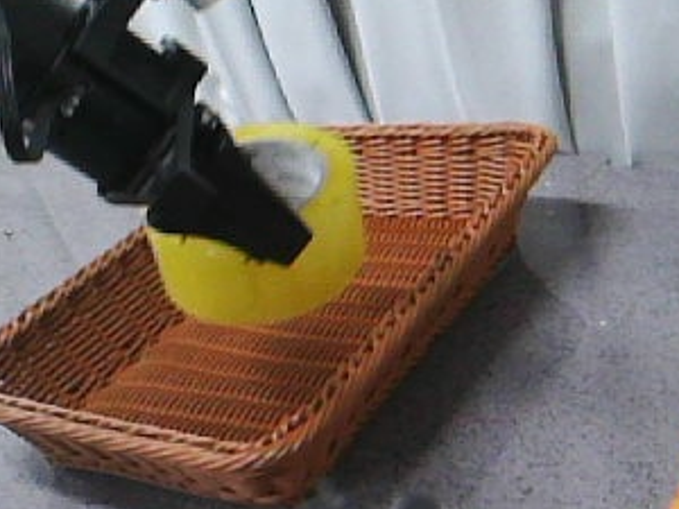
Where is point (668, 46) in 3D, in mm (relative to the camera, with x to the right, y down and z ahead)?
(207, -131, 699)

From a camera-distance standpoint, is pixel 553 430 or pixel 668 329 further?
pixel 668 329

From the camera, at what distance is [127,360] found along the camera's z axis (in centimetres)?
69.0

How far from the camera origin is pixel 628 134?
765 millimetres

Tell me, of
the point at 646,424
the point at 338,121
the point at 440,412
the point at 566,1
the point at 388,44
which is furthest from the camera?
the point at 338,121

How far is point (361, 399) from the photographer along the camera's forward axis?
0.55 meters

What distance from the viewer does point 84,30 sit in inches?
17.36

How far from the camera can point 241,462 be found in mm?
494

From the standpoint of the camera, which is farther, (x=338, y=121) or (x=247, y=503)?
(x=338, y=121)

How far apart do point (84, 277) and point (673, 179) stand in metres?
0.39

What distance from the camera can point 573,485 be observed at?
1.672ft

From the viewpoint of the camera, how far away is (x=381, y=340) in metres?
0.55

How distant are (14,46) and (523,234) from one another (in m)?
0.39

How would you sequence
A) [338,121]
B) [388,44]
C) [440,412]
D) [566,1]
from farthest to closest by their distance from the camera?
[338,121] → [388,44] → [566,1] → [440,412]

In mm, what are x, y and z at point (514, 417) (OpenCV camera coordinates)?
(90, 83, 564)

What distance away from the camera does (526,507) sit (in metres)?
0.50

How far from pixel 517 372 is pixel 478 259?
0.243ft

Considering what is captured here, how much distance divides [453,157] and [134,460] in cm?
30.6

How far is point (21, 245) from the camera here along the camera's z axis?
0.93 m

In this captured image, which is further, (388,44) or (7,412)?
(388,44)

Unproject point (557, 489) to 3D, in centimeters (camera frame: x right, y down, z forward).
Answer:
(10.1, 10.9, 50.9)

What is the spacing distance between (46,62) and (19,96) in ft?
0.06
